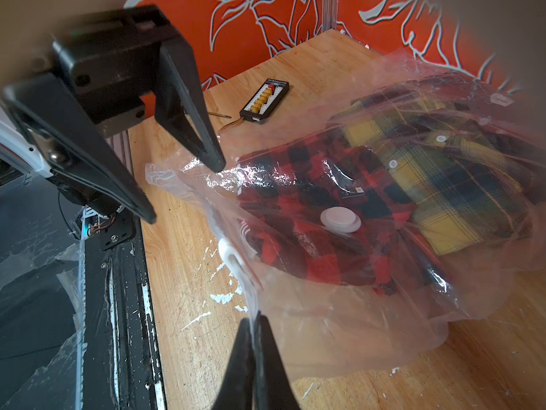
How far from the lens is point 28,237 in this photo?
0.48m

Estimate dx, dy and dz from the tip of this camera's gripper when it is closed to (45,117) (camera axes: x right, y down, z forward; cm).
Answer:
(-10.3, -8.9, 0.6)

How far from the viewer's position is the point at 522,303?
0.32 metres

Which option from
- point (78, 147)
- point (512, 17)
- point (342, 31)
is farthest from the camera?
point (342, 31)

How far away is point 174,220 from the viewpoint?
0.46 metres

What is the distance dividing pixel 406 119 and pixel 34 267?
2.543 ft

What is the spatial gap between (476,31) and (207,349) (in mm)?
718

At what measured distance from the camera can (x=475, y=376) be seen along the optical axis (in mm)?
289

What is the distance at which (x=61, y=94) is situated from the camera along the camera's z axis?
10.5 centimetres

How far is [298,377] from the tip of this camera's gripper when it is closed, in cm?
25.9

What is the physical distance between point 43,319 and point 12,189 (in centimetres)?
43.9

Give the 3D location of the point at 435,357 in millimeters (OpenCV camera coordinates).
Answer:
(196, 173, 300)

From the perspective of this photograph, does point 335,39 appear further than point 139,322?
Yes

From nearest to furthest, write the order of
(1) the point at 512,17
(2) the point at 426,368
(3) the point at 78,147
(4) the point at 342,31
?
(3) the point at 78,147
(2) the point at 426,368
(1) the point at 512,17
(4) the point at 342,31

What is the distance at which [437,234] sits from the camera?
327mm

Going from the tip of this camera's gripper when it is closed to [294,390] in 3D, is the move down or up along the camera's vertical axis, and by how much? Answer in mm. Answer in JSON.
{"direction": "down", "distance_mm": 170}

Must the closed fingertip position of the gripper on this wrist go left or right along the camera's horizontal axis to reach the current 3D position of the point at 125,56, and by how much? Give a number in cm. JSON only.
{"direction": "left", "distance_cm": 7.6}

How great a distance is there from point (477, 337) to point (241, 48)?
0.81 metres

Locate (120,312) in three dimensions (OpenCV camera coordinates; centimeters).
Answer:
(-26.4, 17.2, 37.7)

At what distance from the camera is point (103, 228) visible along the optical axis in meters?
0.46

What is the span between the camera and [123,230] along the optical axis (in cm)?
45.7

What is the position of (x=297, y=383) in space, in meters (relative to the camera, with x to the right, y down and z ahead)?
(0.029, 0.213, 0.302)

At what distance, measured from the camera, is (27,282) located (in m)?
0.43

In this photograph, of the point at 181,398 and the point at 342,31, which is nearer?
the point at 181,398

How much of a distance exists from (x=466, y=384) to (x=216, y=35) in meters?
0.84

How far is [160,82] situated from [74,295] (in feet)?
1.50
